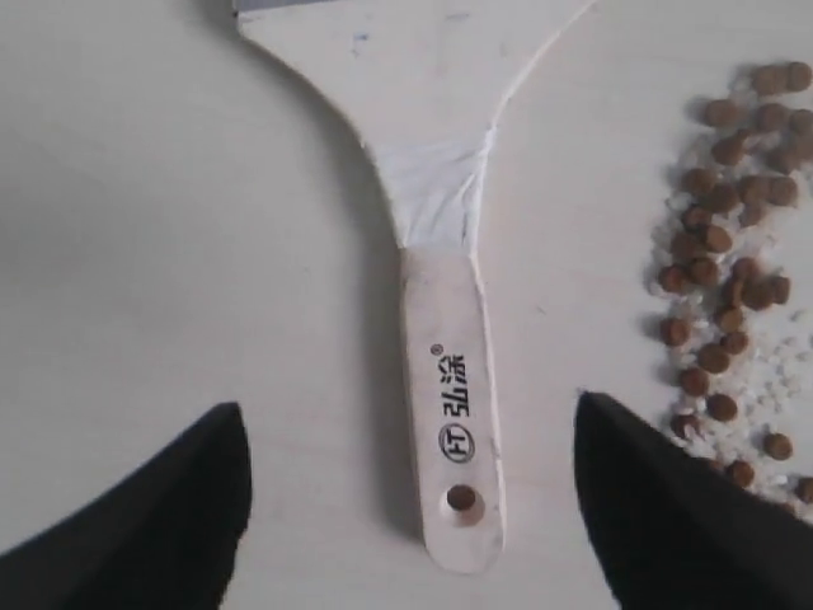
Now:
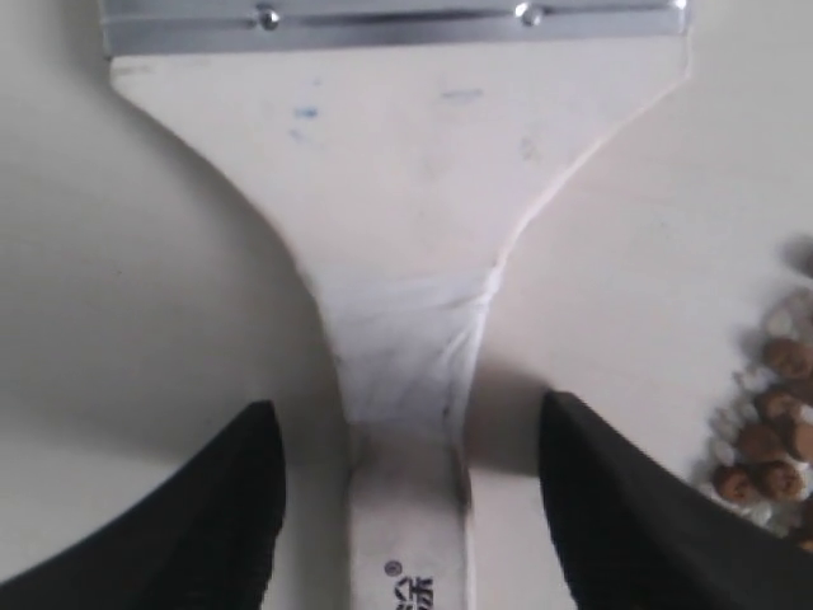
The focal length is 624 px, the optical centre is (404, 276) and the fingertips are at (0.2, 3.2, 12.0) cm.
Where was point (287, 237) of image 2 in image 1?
[353, 120]
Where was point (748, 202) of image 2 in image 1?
[661, 78]
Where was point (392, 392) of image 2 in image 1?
[427, 222]
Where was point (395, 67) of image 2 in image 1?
[415, 4]
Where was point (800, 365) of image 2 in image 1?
[706, 185]
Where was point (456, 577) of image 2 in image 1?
[480, 354]
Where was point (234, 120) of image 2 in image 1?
[316, 45]
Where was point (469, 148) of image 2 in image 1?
[465, 51]
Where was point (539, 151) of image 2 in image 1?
[509, 48]
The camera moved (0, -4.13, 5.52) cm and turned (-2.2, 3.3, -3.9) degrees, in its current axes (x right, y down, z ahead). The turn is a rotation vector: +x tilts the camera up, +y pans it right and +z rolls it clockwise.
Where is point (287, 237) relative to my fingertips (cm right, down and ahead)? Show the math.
In image 1: (353, 120)
Lens distortion: small
Without the rotation = (353, 120) rotated by (2.2, -3.3, 3.9) degrees = (328, 89)
Parallax in y = 89 − 237 = -148 px
Pixels from centre = 89 − 276 = -187 px
Depth = (focal length × move down − pixels from centre × move ahead) / parallax = (624 × (-4.13) − (-187) × 5.52) / (-148) = (-2577.12 − (-1032.24)) / (-148) = -1544.88 / (-148) = 10.4 cm
Right of the camera = (x − centre x) × depth / focal length = (287 − 404) × 10.4 / 624 = -1.9 cm
Down from the camera = (y − centre y) × depth / focal length = (237 − 276) × 10.4 / 624 = -0.7 cm
From the fingertips = (right, down, depth) − fingertips = (-1.9, -0.7, 10.4) − (0.2, 3.2, 12.0) = (-2.1, -3.9, -1.6) cm
Between the fingers? no
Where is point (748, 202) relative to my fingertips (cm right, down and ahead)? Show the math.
In image 1: (661, 78)
Lens distortion: small
Without the rotation = (661, 78) rotated by (2.2, -3.3, 3.9) degrees = (636, 73)
Parallax in y = 73 − 202 = -129 px
Pixels from centre = 73 − 276 = -203 px
Depth = (focal length × move down − pixels from centre × move ahead) / parallax = (624 × (-4.13) − (-203) × 5.52) / (-129) = (-2577.12 − (-1120.56)) / (-129) = -1456.56 / (-129) = 11.3 cm
Right of the camera = (x − centre x) × depth / focal length = (748 − 404) × 11.3 / 624 = 6.2 cm
Down from the camera = (y − centre y) × depth / focal length = (202 − 276) × 11.3 / 624 = -1.3 cm
From the fingertips = (right, down, depth) − fingertips = (6.2, -1.3, 11.3) − (0.2, 3.2, 12.0) = (6.0, -4.5, -0.7) cm
Between the fingers? no
